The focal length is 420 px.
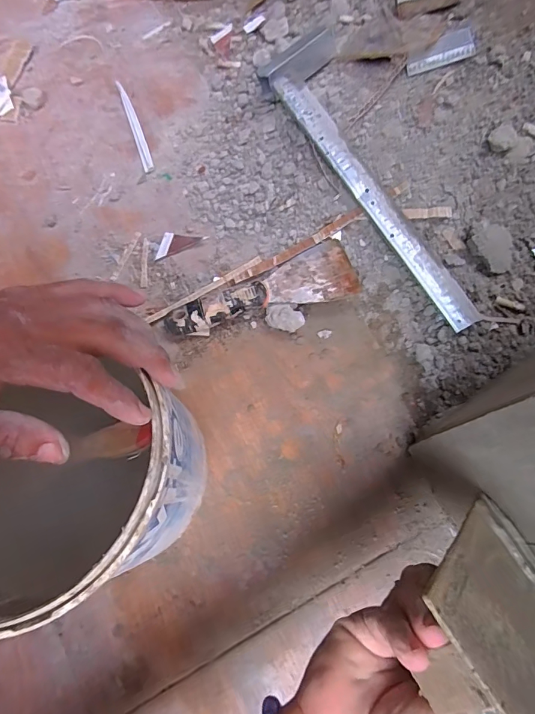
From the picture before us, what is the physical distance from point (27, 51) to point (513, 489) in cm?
71.8

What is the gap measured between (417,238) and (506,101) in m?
0.18

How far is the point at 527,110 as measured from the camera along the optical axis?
1.463 ft

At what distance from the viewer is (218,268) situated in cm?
47.0

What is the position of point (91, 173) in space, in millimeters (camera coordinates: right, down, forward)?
(-211, -219, 508)

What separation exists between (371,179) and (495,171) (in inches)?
5.29

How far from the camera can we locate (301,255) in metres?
0.45

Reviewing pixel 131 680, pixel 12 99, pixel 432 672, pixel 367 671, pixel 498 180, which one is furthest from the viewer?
pixel 12 99

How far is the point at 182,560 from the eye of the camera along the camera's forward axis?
1.264 feet

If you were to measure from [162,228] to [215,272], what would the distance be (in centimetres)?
8.6

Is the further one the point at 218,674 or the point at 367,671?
the point at 218,674

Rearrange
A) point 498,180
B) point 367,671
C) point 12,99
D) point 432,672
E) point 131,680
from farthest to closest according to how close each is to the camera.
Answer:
1. point 12,99
2. point 498,180
3. point 131,680
4. point 367,671
5. point 432,672

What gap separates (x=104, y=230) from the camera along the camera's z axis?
48.6 cm

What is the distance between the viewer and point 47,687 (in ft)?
1.17

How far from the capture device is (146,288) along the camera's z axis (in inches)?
18.25

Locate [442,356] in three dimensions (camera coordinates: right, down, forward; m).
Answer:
(0.178, 0.000, 0.427)

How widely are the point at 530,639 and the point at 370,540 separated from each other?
0.17m

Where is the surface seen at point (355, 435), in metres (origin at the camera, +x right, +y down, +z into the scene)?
(0.087, 0.078, 0.414)

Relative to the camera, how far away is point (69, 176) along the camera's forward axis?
0.51m

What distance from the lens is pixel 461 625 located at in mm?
185

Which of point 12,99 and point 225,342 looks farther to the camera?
point 12,99

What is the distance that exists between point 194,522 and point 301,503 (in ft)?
0.34

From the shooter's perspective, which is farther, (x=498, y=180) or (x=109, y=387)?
(x=498, y=180)
